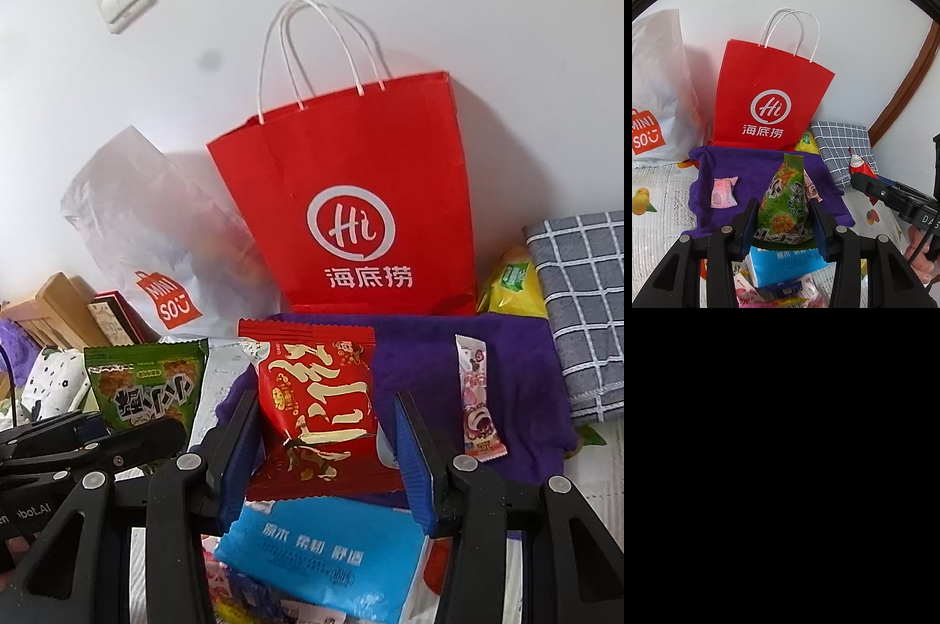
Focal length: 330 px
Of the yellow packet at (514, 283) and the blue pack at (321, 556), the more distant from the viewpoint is the yellow packet.
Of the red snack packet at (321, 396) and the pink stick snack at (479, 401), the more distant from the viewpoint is the pink stick snack.
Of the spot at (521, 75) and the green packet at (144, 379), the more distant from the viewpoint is the spot at (521, 75).
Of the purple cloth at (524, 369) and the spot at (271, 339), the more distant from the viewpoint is the purple cloth at (524, 369).
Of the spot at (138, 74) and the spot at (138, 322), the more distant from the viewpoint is the spot at (138, 322).
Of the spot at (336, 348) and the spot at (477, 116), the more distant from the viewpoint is the spot at (477, 116).
